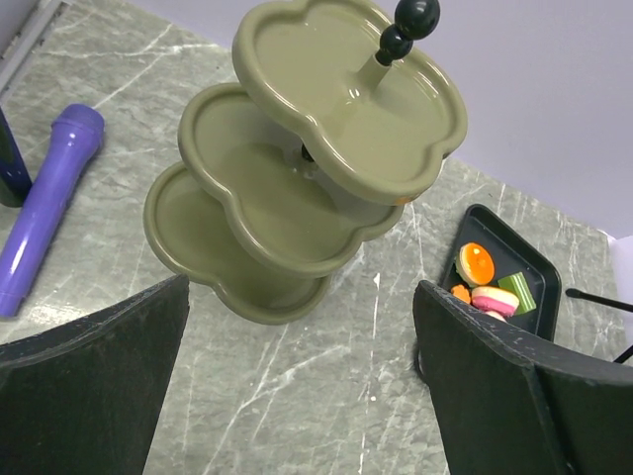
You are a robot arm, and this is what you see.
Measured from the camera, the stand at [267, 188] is 36.8 centimetres away.
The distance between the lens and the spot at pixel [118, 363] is 9.6 centimetres.
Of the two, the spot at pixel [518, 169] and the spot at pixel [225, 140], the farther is the spot at pixel [518, 169].
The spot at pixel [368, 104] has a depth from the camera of 30.3 centimetres.
